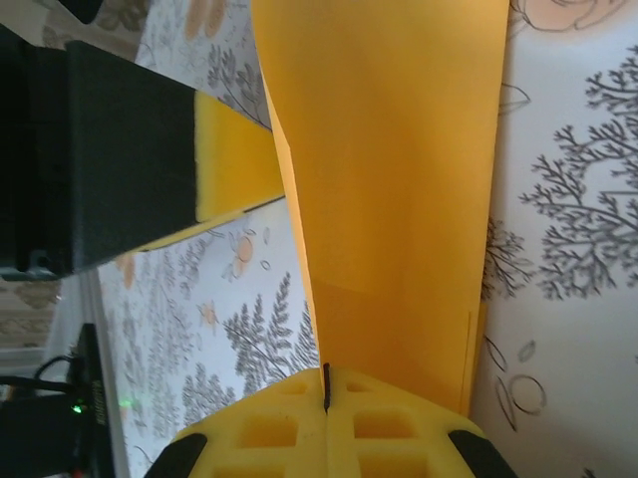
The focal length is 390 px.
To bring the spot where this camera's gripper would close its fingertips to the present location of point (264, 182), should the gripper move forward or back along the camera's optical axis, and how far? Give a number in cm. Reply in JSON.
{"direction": "forward", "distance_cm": 2.5}

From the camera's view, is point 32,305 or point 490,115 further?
point 32,305

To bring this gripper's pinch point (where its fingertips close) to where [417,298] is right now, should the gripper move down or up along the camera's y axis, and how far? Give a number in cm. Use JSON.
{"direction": "up", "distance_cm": 2.1}

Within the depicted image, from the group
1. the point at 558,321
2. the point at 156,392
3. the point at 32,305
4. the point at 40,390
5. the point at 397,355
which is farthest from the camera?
the point at 32,305

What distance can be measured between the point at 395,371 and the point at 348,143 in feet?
0.202

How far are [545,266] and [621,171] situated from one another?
0.022 metres

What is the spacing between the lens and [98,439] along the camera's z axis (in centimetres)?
30.0

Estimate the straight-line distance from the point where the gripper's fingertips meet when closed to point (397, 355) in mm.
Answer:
19

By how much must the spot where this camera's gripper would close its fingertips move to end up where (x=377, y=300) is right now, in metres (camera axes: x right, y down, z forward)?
(0.013, -0.020, 0.008)

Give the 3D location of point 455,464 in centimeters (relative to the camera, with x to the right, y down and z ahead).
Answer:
(1.8, 3.1, 5.4)

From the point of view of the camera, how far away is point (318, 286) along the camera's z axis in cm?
10.2

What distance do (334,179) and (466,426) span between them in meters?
0.067

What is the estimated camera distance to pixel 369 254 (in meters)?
0.103

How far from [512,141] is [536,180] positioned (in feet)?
0.037

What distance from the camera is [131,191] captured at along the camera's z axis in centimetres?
10.2

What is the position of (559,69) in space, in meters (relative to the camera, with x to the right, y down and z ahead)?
(0.051, -0.036, 0.083)

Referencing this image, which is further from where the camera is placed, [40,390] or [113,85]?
[40,390]

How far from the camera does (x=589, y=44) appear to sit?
0.258 feet

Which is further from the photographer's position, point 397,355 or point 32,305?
point 32,305

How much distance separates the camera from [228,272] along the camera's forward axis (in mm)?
186

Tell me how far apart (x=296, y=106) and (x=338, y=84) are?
1.3cm

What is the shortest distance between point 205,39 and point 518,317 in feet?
0.815

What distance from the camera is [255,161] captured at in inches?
4.54

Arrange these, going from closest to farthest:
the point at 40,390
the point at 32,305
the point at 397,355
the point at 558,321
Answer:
the point at 558,321, the point at 397,355, the point at 40,390, the point at 32,305

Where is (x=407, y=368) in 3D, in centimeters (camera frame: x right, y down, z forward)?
(2.1, 3.2, 9.6)

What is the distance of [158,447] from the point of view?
22.7cm

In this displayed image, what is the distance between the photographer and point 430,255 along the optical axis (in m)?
0.097
